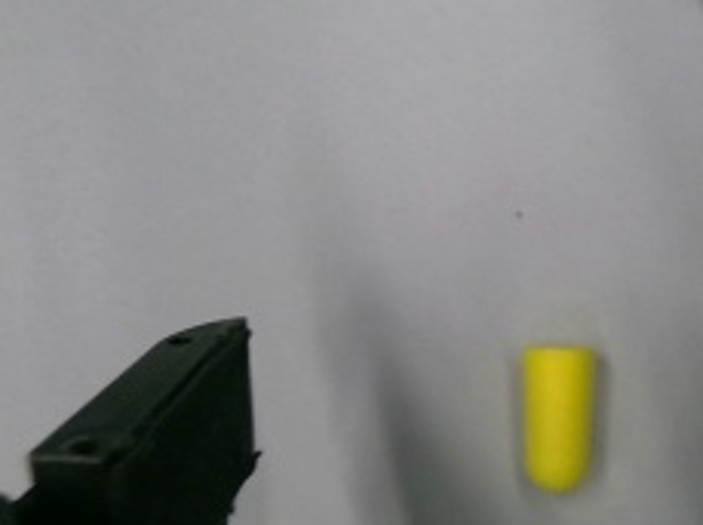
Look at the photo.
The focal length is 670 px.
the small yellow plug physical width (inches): 0.4
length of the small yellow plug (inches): 1.0
